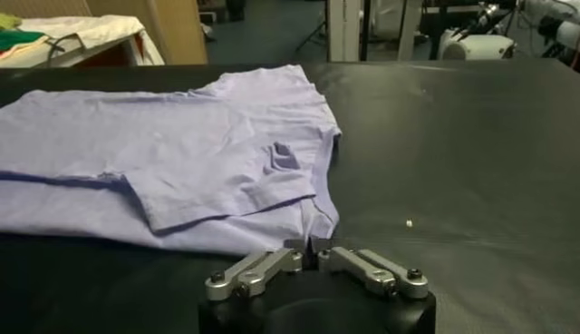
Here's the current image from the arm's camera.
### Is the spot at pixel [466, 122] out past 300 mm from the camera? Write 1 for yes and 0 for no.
1

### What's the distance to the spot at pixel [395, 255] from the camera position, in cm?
23.2

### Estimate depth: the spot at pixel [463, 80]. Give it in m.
0.473

